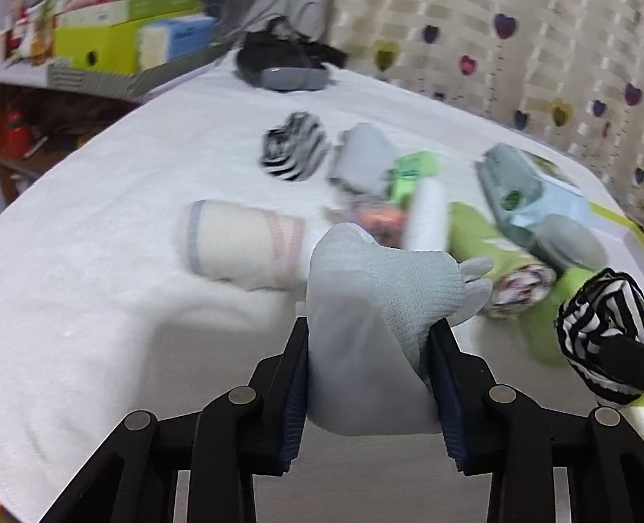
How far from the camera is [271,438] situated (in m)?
0.07

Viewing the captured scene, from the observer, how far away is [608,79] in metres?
0.56

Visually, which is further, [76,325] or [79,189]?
[79,189]

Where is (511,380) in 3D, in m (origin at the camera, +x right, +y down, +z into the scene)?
(0.121, 0.081, 0.201)

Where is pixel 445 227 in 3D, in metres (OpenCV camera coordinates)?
(0.082, -0.022, 0.228)

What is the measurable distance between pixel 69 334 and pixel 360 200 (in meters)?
0.22

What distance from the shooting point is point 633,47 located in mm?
524

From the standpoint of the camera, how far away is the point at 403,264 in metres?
0.11

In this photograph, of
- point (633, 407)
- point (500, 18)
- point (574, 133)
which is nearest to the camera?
point (633, 407)

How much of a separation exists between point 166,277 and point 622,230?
1.751 ft

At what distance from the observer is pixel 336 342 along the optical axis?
9.7 centimetres

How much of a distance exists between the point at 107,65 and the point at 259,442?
55.4cm

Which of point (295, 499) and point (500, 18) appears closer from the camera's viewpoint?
point (295, 499)

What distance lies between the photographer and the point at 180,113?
1.220 ft

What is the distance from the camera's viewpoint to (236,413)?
0.08m

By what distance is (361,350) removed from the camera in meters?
0.09

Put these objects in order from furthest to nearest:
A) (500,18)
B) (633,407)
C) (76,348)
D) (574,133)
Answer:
(574,133)
(500,18)
(633,407)
(76,348)

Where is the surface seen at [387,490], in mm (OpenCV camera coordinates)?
(28, 112, 145)

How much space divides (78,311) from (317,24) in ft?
2.60

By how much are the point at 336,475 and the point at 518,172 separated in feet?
1.05

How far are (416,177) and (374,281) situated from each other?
0.22 meters

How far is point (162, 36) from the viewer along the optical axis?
1.378 ft
